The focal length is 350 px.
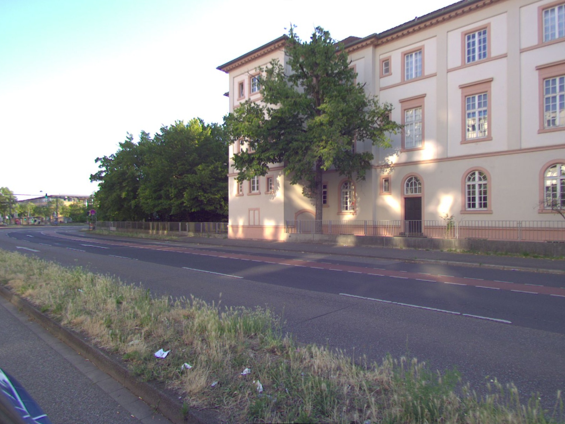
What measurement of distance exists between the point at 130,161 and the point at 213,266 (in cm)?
2853

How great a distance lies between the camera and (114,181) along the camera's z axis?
35991mm

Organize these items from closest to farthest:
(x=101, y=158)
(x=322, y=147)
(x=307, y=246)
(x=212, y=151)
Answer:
(x=322, y=147), (x=307, y=246), (x=212, y=151), (x=101, y=158)

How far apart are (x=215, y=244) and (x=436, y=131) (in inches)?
595

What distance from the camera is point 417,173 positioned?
20872 millimetres

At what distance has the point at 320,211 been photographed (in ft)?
72.9

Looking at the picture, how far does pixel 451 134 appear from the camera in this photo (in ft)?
64.4

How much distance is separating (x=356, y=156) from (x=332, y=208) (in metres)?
4.99

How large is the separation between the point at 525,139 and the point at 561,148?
1.56 meters

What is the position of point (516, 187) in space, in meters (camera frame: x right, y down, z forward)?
(11.69, -1.17, 17.33)

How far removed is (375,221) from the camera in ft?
74.5

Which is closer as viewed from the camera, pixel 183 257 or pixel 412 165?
pixel 183 257

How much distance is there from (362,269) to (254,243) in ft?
41.0

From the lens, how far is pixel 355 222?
23307 millimetres

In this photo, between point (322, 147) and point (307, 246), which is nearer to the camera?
point (322, 147)

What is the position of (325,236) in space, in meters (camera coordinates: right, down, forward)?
(2.51, 1.40, 20.35)

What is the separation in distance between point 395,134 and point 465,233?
6.44m

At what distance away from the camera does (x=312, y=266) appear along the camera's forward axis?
470 inches

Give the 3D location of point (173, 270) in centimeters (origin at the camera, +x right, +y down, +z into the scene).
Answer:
(-321, 168, 1048)

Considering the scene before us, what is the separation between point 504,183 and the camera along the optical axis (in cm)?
1772

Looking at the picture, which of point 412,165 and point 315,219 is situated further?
point 315,219

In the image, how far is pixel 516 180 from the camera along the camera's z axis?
683 inches

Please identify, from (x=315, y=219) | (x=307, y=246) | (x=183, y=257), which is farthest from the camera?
(x=315, y=219)
